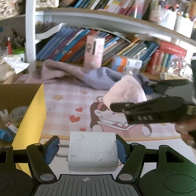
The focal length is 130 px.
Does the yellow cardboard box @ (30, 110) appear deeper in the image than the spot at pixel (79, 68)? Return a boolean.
False
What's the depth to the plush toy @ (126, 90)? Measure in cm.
24.8 centimeters.
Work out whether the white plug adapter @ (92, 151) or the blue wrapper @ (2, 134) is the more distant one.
The blue wrapper.
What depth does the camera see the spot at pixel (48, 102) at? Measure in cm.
45.2 centimeters.
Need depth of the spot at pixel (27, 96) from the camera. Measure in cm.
34.0 centimeters.
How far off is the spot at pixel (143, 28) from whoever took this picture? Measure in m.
0.732 meters.
